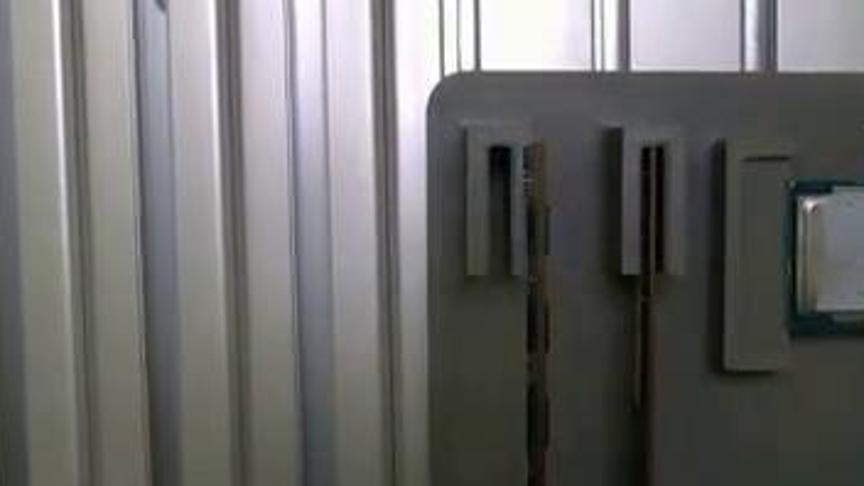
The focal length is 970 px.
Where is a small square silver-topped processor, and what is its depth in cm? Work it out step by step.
Position in the image: (860, 234)
Opposite edges: (860, 187), (860, 322)
Apparent size = 322 − 187 = 135 px
Actual size ≈ 3.3 cm
Depth = focal length × actual size / apparent size = 970 × 3.3 / 135 = 23.7 cm
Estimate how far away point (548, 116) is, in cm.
24.3
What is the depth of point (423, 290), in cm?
25.1
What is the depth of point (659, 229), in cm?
22.8
